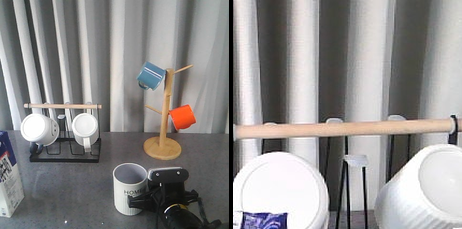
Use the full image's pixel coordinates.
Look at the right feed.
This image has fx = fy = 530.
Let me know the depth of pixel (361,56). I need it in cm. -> 64.5 cm
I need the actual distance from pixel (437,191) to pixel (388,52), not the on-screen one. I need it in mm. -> 232 mm
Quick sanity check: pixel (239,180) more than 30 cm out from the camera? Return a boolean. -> True
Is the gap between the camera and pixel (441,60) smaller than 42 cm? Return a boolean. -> False
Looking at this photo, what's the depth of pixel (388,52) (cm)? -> 64.8 cm
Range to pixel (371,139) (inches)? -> 25.4 in
